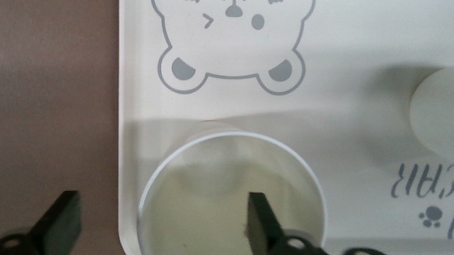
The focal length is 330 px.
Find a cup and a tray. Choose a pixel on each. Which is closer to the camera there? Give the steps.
Cup: at (193, 242), depth ≈ 16.7 cm
Tray: at (297, 33), depth ≈ 21.0 cm
Comparison: 16.7 < 21.0
Closer to the camera: cup
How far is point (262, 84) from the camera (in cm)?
21.1
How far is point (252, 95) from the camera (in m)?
0.21
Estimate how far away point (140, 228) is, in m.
0.13
